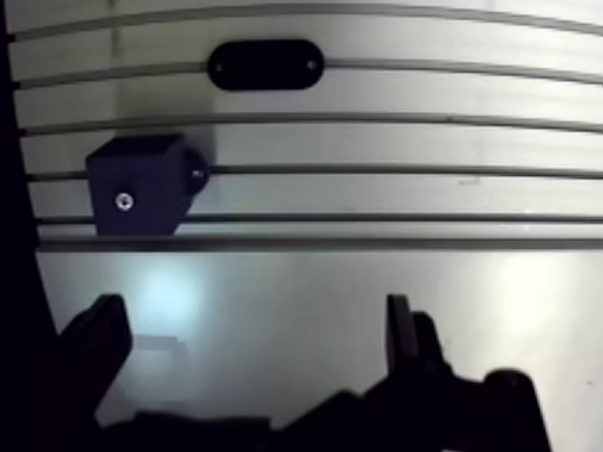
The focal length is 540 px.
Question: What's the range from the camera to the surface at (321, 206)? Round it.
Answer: Estimated at 52 cm.

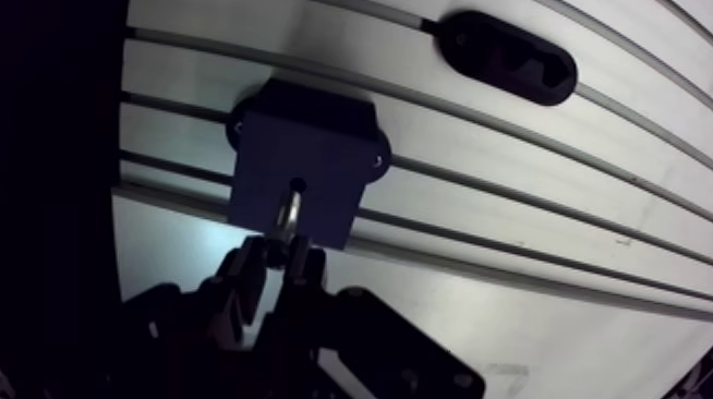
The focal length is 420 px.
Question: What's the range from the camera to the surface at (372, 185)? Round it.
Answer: Estimated at 32 cm.

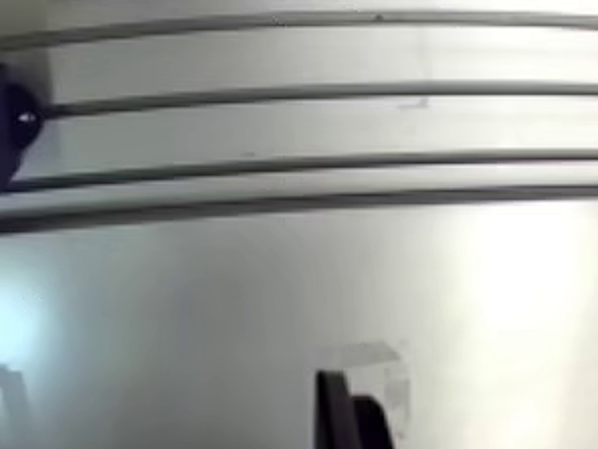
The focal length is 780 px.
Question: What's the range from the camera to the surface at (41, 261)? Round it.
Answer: Estimated at 53 cm.

